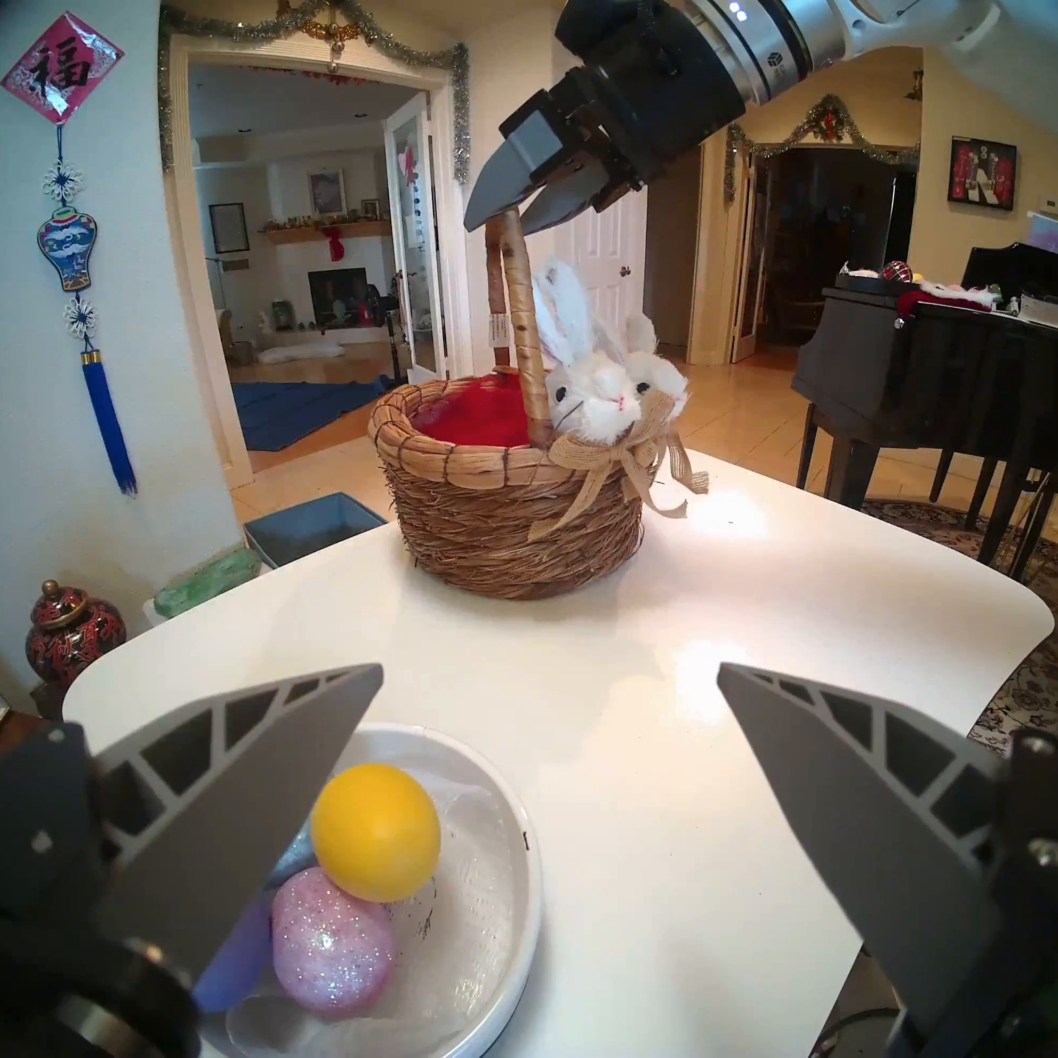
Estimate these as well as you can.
> With a horizontal ruler's zero at the left edge of the photo, which has the larger reading, the pink glitter egg at (333,938) or the black piano?
the black piano
> A rangefinder aimed at the purple egg at (243,953) accidentally measured the black piano instead. Is the resulting reading for the purple egg at (243,953) too low or too high?
too high
> If the camera were focused on the black piano, would switching to the pink glitter egg at (333,938) mean focusing nearer?
yes
> A pointer held at the black piano should indicate the purple egg at (243,953). Which way in the image does it aim horizontally, left or right?
left
> Does the right side of the frame lie nearer to the purple egg at (243,953) than the left side does?
no
> Of the two sideways gaps around the pink glitter egg at (333,938), is the gap to the left border the smaller one?
yes
